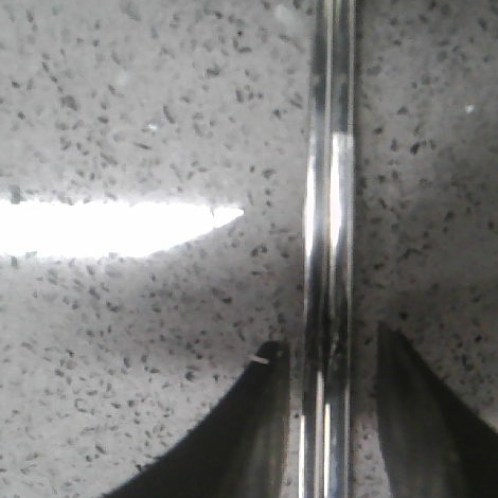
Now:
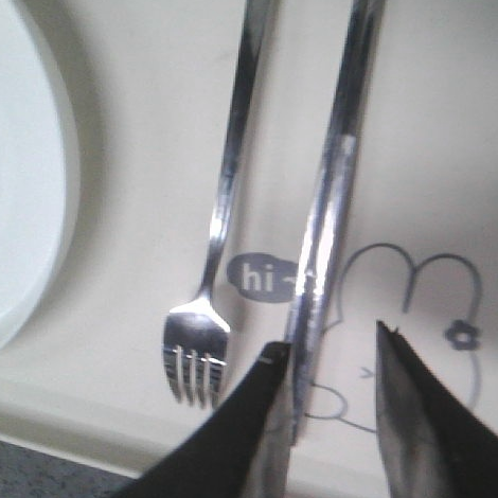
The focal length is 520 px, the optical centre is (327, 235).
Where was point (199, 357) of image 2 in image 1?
out of view
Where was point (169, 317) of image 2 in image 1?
out of view
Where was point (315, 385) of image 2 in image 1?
out of view
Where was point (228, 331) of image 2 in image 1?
out of view
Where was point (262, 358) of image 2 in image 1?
on the gripper
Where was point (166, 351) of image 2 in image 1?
out of view
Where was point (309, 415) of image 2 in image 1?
out of view
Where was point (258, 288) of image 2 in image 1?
out of view
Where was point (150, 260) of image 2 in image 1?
out of view
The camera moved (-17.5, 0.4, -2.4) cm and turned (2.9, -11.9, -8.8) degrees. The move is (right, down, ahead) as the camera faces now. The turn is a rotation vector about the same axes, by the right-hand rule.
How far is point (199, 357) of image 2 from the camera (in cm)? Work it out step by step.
In image 1: out of view, so can't triangulate
Depth ≈ 18.5 cm
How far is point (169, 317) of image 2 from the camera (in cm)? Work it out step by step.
In image 1: out of view, so can't triangulate
Depth ≈ 18.3 cm
